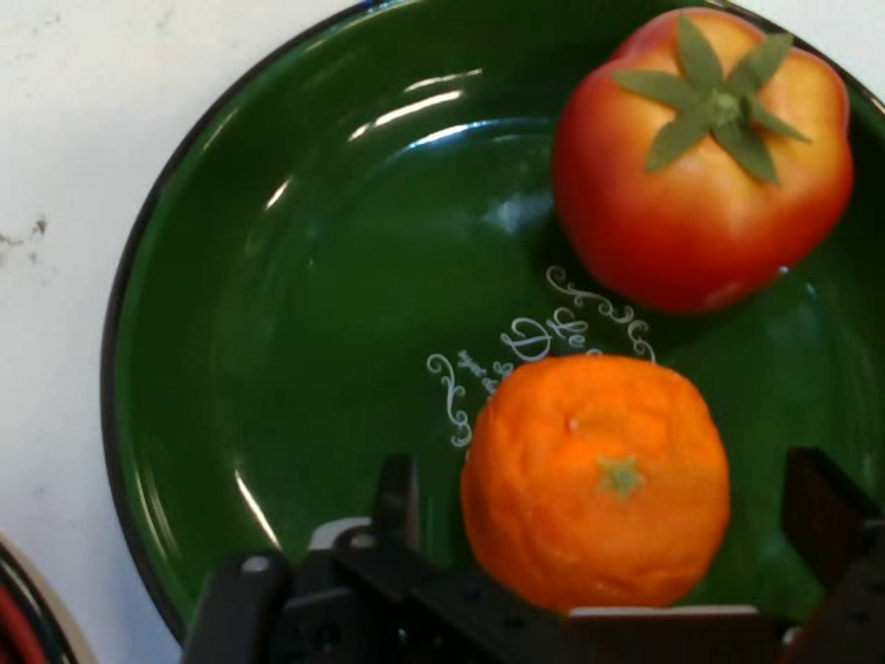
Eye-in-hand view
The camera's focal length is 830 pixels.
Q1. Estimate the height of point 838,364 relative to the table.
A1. It's 0.0 centimeters up.

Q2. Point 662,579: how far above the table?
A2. Its height is 4.4 centimeters.

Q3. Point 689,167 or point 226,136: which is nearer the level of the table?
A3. Point 226,136 is lower.

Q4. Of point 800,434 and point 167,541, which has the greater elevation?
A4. It's point 167,541.

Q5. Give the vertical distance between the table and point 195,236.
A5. Its height is 1.9 centimeters.

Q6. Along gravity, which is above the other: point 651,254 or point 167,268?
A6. Point 651,254 is higher.

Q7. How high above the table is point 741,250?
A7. Its height is 5.0 centimeters.

